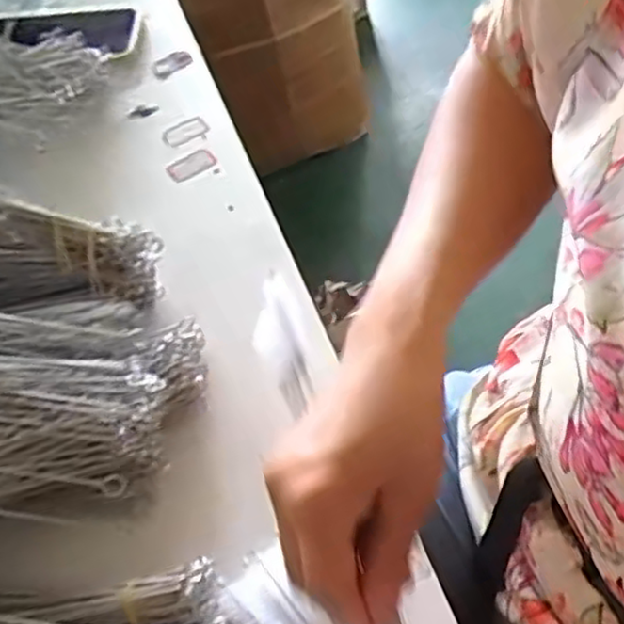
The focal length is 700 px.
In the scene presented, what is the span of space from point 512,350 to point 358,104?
1.415 meters

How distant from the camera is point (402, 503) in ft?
0.899

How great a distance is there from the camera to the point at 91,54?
63.1 cm

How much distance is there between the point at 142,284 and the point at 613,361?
0.329m

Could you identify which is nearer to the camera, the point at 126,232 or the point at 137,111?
the point at 126,232

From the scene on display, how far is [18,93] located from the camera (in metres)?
0.586

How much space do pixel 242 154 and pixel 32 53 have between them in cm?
17.9

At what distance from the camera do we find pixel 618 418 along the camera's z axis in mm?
213

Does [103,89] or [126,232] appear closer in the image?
[126,232]

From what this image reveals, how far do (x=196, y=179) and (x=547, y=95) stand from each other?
34.0 centimetres

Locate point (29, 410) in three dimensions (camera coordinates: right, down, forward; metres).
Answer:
(-0.135, 0.051, 0.370)

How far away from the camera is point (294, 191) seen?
1607 millimetres

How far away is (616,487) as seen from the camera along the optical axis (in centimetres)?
21.7

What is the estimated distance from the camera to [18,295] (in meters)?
0.453

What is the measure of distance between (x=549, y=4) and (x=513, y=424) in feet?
0.676

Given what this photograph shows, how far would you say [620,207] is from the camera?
0.224 meters

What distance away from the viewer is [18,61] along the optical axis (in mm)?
607

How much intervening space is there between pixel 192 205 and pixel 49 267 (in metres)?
0.141

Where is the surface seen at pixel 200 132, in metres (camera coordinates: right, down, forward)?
(-0.082, -0.140, 0.604)

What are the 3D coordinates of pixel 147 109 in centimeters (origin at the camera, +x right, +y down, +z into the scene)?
(-12.7, -16.1, 62.9)
